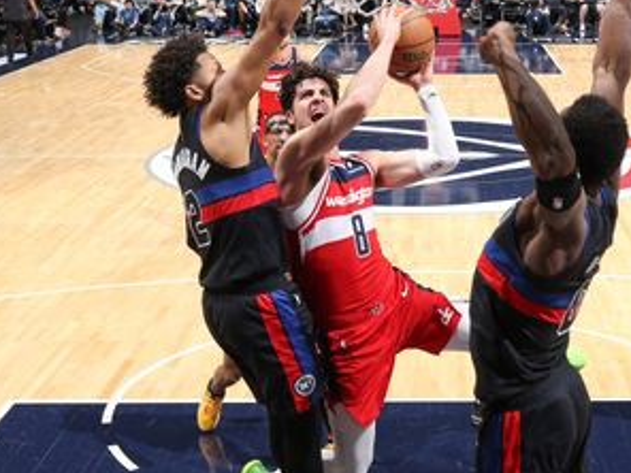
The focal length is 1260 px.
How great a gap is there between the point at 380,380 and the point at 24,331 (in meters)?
3.79

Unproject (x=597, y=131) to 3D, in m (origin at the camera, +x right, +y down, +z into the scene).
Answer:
(0.74, -0.28, 3.30)

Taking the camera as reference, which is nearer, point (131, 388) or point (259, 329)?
point (259, 329)

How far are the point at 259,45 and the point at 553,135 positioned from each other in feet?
4.29

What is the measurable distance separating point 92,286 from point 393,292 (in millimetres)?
4303

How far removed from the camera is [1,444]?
21.2 ft

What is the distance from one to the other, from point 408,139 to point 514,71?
36.0ft

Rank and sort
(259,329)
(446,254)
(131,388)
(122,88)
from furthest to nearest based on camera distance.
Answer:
1. (122,88)
2. (446,254)
3. (131,388)
4. (259,329)

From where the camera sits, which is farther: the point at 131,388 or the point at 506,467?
the point at 131,388

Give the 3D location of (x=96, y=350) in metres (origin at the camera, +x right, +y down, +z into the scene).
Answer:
(-1.32, 0.70, 7.88)

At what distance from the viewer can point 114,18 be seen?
26.6 metres

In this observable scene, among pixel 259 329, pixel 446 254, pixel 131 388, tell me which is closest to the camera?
pixel 259 329

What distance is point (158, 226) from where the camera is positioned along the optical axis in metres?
10.9

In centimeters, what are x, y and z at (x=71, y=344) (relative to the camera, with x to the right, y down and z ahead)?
(-150, 67, 802)

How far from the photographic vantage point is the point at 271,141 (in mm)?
6515

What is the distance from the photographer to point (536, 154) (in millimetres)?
3170

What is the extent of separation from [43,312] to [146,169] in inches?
185

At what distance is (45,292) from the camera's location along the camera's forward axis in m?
9.09

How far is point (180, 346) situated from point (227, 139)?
11.6 feet

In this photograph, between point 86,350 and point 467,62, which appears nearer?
point 86,350

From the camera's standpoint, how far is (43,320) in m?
8.50

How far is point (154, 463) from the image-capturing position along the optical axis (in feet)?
20.2

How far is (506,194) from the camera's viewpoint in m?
11.5
